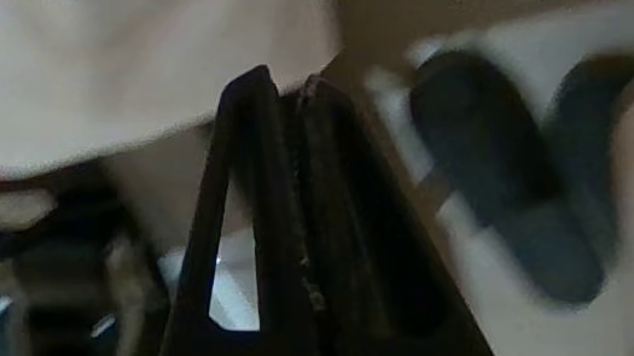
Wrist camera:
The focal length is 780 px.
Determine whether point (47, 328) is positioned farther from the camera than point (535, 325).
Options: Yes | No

No

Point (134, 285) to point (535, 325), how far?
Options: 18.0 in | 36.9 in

18.0 in

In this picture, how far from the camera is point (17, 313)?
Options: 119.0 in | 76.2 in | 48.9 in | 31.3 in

31.3 in

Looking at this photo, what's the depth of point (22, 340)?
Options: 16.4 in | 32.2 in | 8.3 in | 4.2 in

32.2 in

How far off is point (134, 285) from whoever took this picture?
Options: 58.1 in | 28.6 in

28.6 in

